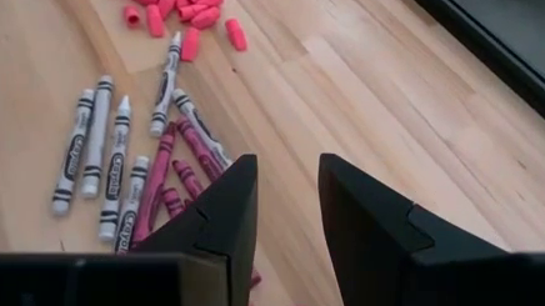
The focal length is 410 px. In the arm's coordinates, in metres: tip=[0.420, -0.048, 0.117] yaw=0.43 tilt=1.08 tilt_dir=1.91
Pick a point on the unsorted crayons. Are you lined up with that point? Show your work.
Unsorted crayons: pixel (116, 161)
Going straight down, the gripper lands at: (228, 297)
Gap right in the picture: about -0.067 m
Gap up in the picture: about 0.064 m
Picture right, in the arm's axes = (cos(yaw), sin(yaw)) = (cos(0.43), sin(0.43)) = (0.909, 0.417)
Picture up, in the arm's axes = (-sin(yaw), cos(yaw)) = (-0.417, 0.909)
Move = gap right * picture right + gap up * picture up = -0.067 * (0.909, 0.417) + 0.064 * (-0.417, 0.909) = (-0.088, 0.030) m
Target = tip + move = (0.420, -0.048) + (-0.088, 0.030) = (0.332, -0.018) m
Distance to move = sqrt((-0.088)^2 + 0.030^2) = 0.093 m
Lined up (within 0.02 m)? 0.093 >= 0.02, so no
